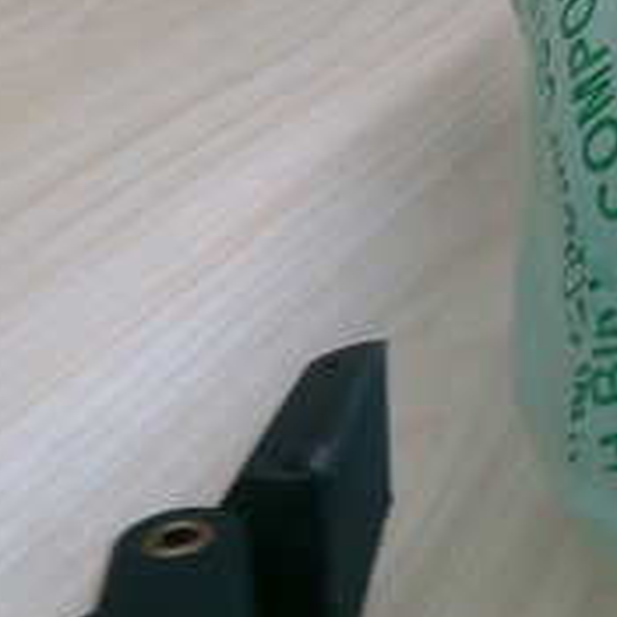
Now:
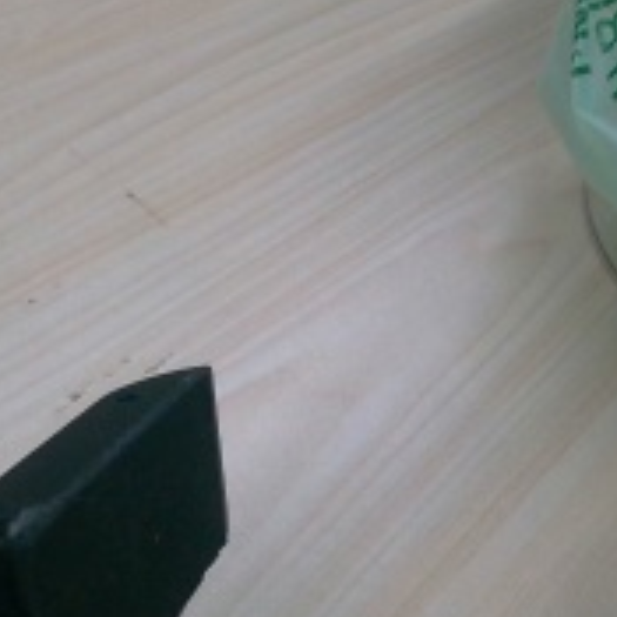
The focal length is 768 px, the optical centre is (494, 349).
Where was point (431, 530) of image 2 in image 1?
out of view
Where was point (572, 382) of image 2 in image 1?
[476, 607]
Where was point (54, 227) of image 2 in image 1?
out of view
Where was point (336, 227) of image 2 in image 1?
[197, 430]
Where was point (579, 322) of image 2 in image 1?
[480, 526]
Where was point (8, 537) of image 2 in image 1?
on the gripper
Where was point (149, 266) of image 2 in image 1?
out of view
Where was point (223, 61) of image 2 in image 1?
[44, 200]
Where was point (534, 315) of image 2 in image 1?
[430, 524]
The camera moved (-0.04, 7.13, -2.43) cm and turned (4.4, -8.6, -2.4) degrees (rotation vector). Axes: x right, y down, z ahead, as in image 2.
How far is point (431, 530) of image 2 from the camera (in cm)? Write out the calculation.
In image 1: out of view, so can't triangulate
Depth ≈ 18.0 cm
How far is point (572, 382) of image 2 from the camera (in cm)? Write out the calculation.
In image 1: (476, 607)
Lens distortion: small
Without the rotation = (476, 607) rotated by (-4.4, 8.6, 2.4) degrees = (580, 678)
Disparity in y = 678 − 382 = 296 px
Pixels from centre = 678 − 349 = 329 px
Depth = (focal length × move down − pixels from centre × move ahead) ÷ disparity = (768 × 7.13 − 329 × (-2.43)) ÷ 296 = (5475.84 − (-799.47)) ÷ 296 = 6275.31 ÷ 296 = 21.2 cm
